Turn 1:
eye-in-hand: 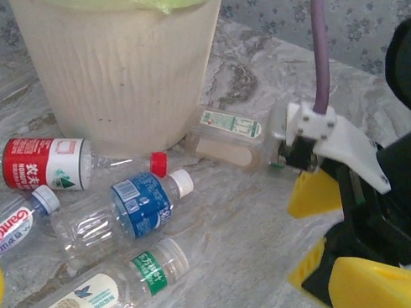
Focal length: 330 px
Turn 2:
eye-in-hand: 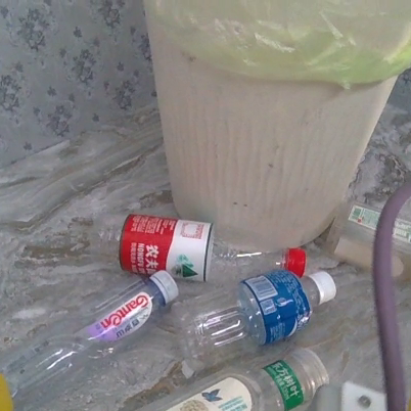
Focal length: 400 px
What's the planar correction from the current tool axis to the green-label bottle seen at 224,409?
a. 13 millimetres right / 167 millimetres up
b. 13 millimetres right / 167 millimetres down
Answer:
b
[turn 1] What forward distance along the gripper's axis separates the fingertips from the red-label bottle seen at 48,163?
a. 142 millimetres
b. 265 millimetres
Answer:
b
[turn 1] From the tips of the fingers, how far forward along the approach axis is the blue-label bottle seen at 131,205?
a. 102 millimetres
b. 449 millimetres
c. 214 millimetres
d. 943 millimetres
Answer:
c
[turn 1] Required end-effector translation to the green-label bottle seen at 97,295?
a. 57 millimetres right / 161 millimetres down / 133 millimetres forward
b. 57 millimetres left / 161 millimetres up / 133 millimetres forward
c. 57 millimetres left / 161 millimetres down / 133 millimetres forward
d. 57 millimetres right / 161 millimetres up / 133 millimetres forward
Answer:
c
